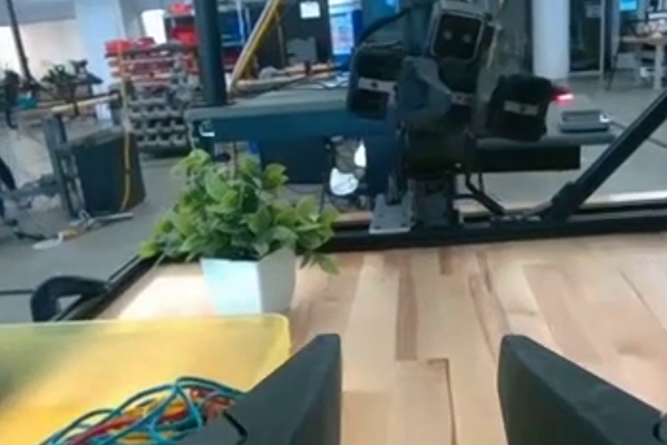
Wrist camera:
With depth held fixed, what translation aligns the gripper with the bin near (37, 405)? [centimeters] 22.9 centimetres to the left and 17.9 centimetres down to line up with the bin near (37, 405).
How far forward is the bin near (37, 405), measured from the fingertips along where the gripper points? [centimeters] Around 25.2 centimetres to go.
